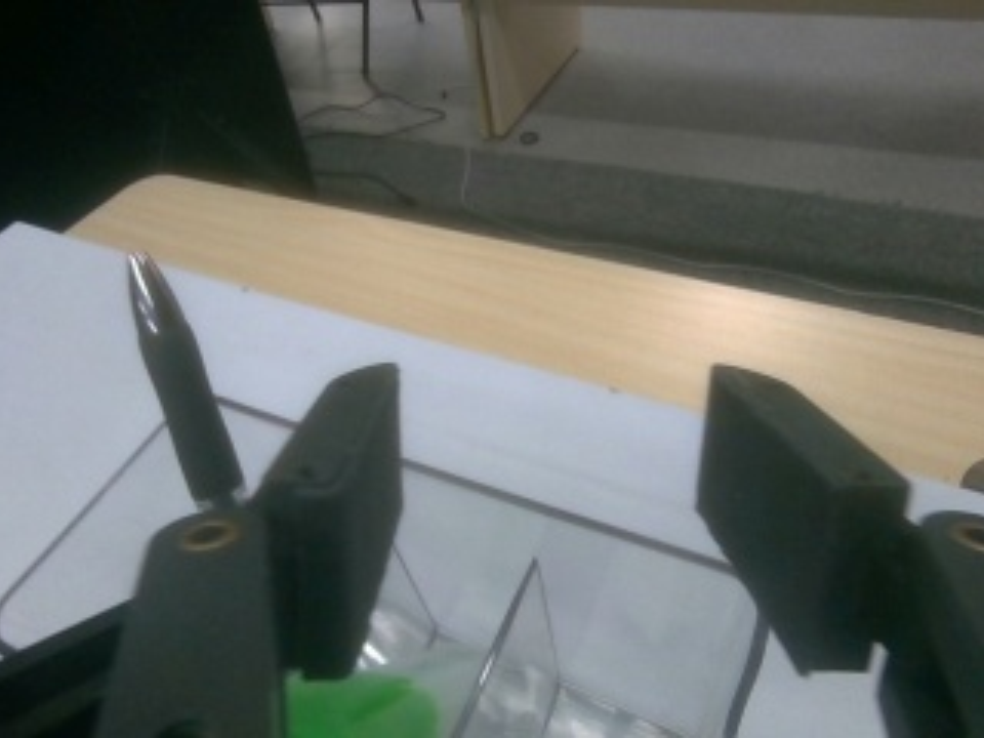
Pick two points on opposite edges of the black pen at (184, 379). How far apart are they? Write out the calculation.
Real size ≈ 1.1 cm
Edges: (154, 390), (203, 373)
Size in pixels = √((203 − 154)² + (390 − 373)²) = 52 px
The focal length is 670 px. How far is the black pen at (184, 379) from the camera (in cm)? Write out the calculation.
Depth = focal length × real size / size in pixels = 670 × 1.1 / 52 = 14.2 cm
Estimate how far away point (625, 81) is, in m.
1.854
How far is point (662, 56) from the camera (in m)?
1.933
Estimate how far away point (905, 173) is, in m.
1.448
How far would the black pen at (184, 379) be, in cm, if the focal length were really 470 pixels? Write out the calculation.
Depth = focal length × real size / size in pixels = 470 × 1.1 / 52 = 9.9 cm
